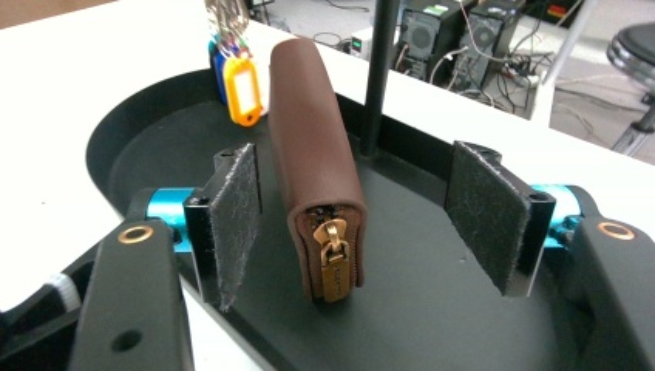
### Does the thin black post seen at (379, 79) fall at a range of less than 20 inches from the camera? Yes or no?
yes

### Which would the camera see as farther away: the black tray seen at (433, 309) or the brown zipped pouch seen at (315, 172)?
the black tray

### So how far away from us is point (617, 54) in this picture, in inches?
28 inches from the camera.

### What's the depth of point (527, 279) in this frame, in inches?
About 3 inches from the camera.

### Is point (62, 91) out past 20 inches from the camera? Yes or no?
no

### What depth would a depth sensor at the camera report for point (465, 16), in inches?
Around 53 inches.

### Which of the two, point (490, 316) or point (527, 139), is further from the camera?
That's point (527, 139).

